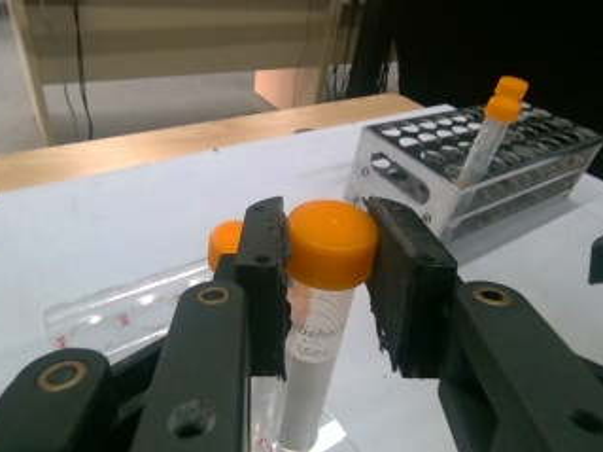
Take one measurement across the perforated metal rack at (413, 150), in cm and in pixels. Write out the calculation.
Actual span ≈ 25.3 cm
Edge pixels: (346, 194), (597, 149)
Span in the image = √((597 − 346)² + (194 − 149)²) = 255 px
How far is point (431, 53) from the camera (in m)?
1.345
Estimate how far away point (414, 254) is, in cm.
7.9
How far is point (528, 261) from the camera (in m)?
0.349
